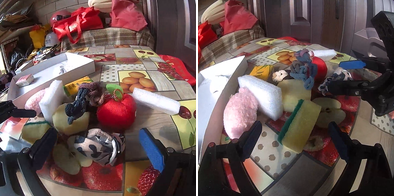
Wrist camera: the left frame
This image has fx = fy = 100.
(1) How far does the camera sit from pixel 107,46?
Solution: 579 mm
(2) Which of the apple at pixel 115,112 and the small pink carton at pixel 25,79 is at the front, depth-wise?
Solution: the apple
(3) Checking: how far is the white foam bar at pixel 155,101 from my camera right now?
Solution: 148 mm
